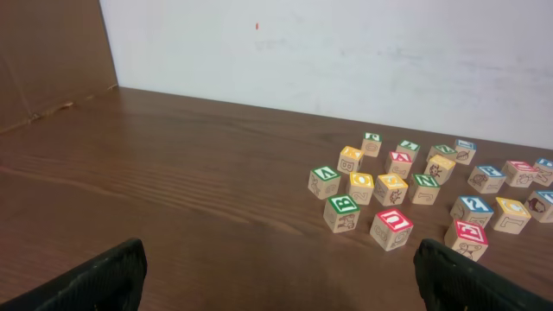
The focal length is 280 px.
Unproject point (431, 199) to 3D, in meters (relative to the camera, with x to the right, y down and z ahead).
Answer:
(0.205, 0.059, 0.375)

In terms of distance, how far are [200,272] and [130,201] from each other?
0.469 feet

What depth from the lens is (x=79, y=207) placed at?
33.1 centimetres

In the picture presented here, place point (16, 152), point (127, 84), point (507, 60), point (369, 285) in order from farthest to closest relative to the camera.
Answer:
point (127, 84) > point (507, 60) > point (16, 152) > point (369, 285)

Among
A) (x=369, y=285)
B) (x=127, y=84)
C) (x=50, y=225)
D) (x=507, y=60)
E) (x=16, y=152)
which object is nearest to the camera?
(x=369, y=285)

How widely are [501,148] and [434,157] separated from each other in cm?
22.5

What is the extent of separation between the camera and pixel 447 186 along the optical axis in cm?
42.0

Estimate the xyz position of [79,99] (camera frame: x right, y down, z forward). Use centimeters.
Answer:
(-42.5, -12.0, 59.4)

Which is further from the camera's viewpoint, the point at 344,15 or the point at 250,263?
the point at 344,15

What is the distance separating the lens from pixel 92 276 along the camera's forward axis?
7.0 centimetres

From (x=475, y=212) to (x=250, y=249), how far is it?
26.7 centimetres

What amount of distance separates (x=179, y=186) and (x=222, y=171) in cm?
6.5

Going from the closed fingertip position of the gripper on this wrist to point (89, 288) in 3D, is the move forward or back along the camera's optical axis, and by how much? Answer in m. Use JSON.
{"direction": "back", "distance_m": 0.027}

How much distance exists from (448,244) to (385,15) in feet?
1.316

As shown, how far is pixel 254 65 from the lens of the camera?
0.597 meters

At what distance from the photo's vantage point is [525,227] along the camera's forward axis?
354mm

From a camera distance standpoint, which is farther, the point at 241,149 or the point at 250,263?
the point at 241,149

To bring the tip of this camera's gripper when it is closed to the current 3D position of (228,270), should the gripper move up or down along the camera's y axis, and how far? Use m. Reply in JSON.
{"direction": "down", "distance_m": 0.079}

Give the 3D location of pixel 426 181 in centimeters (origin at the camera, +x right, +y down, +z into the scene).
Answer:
(19.8, 3.5, 37.4)

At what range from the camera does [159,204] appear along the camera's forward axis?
34.6cm

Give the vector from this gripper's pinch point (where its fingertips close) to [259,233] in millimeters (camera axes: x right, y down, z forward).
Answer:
(-20, 54, 222)

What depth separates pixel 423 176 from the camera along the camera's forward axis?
0.383m

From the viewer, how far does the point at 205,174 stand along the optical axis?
1.328ft

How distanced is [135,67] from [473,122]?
29.58 inches

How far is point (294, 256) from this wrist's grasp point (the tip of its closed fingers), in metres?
0.212

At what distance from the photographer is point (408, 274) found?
11.22 inches

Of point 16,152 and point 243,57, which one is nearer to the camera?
point 16,152
